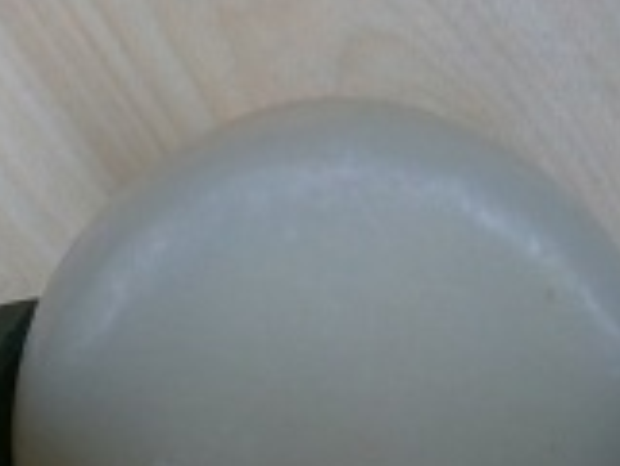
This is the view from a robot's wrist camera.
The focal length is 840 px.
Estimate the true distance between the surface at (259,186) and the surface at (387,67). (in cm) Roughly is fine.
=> about 8 cm
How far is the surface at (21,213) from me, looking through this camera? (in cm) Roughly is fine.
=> about 15 cm
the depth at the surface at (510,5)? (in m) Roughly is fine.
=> about 0.15 m
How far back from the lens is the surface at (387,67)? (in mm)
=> about 151 mm
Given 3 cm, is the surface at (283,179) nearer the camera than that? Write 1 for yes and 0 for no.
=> 0
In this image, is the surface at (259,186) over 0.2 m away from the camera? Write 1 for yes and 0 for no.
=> 0
